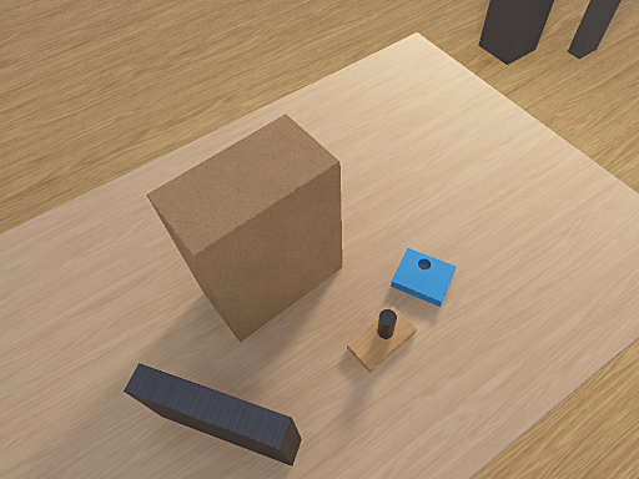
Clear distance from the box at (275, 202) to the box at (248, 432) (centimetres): 8.1
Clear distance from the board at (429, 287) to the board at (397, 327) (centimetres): 2.9
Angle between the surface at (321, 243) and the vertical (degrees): 0
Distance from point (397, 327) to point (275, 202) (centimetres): 24.0
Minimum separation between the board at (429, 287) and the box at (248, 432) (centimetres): 21.8
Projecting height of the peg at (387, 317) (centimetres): 4.2
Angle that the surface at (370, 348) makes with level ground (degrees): 0
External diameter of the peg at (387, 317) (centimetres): 2.0
